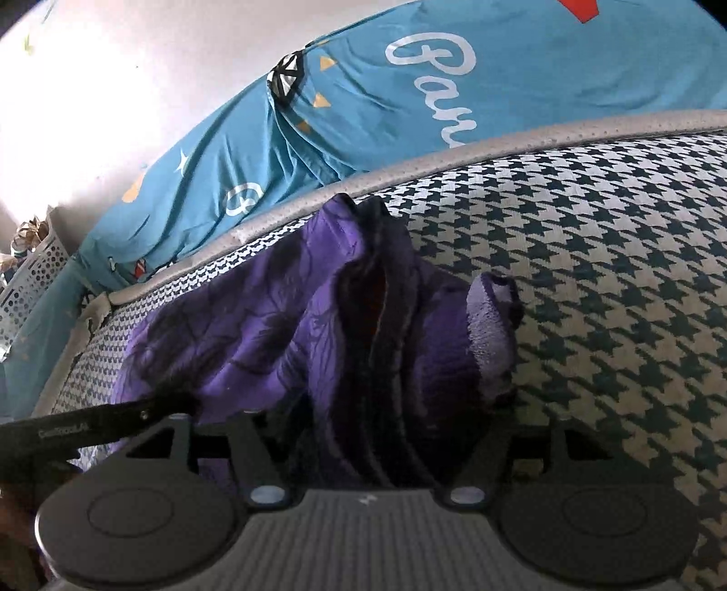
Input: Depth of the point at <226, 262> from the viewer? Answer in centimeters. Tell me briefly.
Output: Looks like 37cm.
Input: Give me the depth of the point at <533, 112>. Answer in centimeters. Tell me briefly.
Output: Around 24cm.
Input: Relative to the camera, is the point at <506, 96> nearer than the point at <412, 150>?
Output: yes
